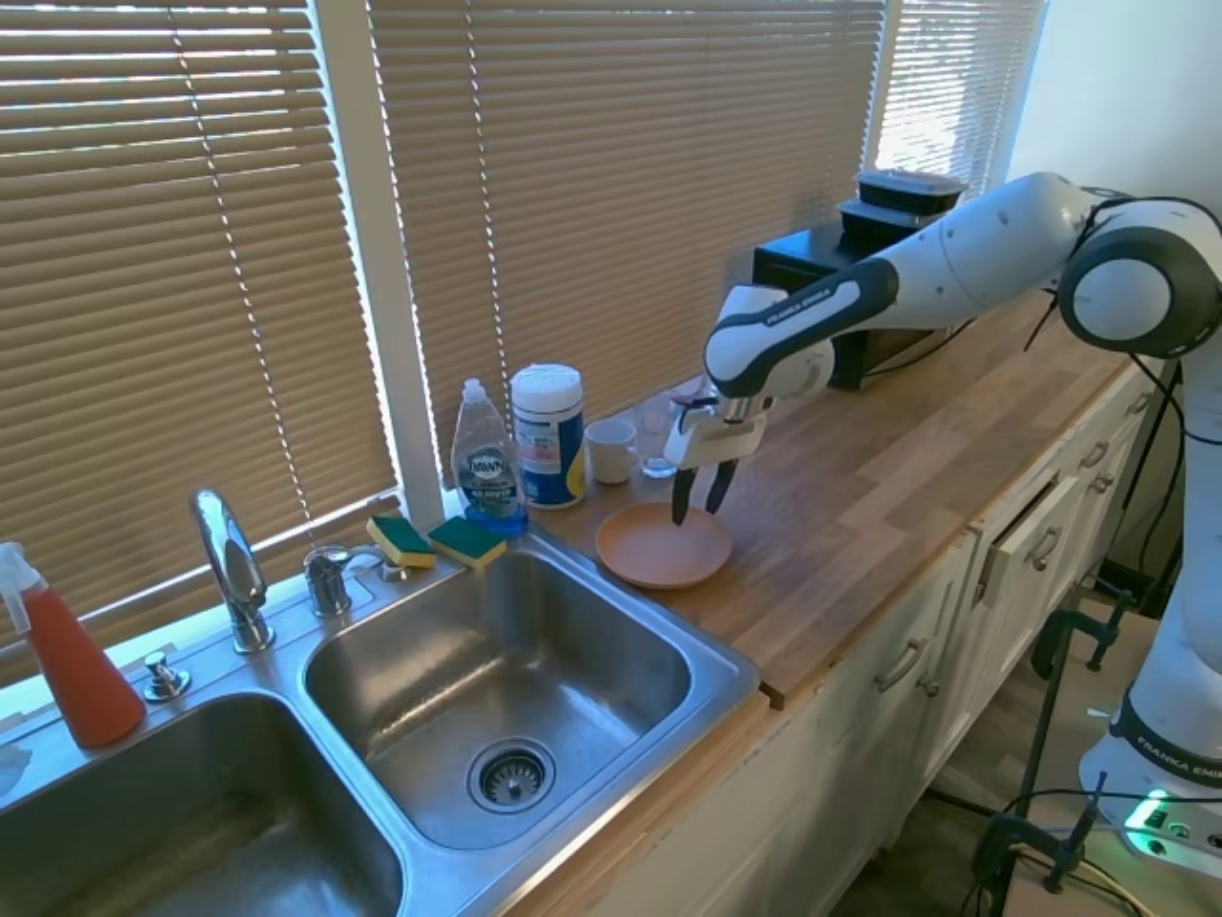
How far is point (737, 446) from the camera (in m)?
1.12
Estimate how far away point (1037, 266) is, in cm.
72.5
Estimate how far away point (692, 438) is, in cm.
102.2
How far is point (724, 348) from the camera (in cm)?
90.9
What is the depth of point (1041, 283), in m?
0.75
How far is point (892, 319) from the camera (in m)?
0.81
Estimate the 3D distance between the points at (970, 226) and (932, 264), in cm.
4.8
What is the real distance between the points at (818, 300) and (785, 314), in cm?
4.1
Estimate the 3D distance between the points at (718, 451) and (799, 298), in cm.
29.7
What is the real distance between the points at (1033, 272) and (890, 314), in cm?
13.4
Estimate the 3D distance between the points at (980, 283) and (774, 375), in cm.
24.2
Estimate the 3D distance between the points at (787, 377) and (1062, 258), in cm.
31.1
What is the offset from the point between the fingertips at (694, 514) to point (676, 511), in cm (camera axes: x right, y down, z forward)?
-2.9, -0.9, -4.2
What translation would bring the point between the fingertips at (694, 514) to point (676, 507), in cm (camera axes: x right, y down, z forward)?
-2.9, -1.4, -4.4
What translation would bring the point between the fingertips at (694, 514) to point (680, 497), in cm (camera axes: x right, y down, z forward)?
-2.5, -2.8, -5.5
